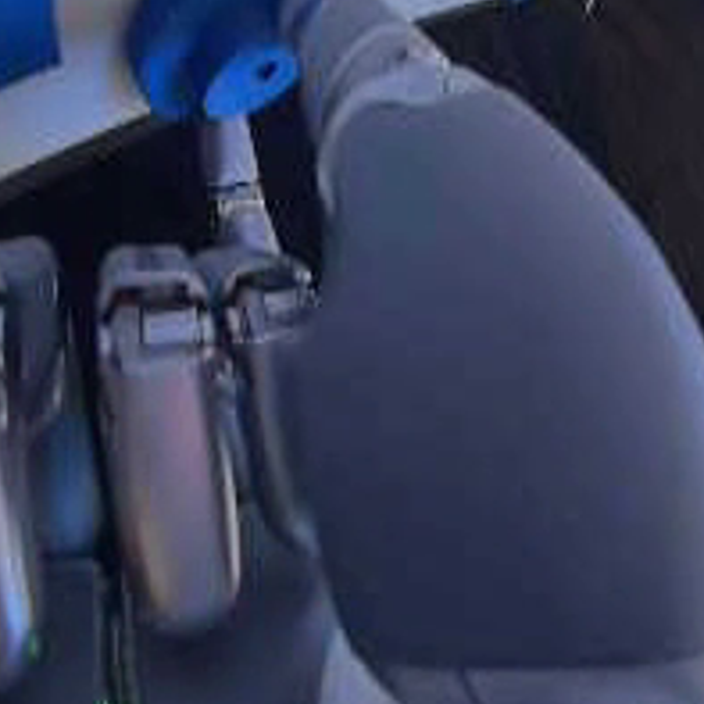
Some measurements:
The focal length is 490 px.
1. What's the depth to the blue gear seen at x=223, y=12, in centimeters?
10 cm
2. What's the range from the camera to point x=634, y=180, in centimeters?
93 cm
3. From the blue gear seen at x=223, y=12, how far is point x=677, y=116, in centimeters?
147 cm
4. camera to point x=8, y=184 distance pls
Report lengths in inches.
5 in
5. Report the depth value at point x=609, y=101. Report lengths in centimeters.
93 cm
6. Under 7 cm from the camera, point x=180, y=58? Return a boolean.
false
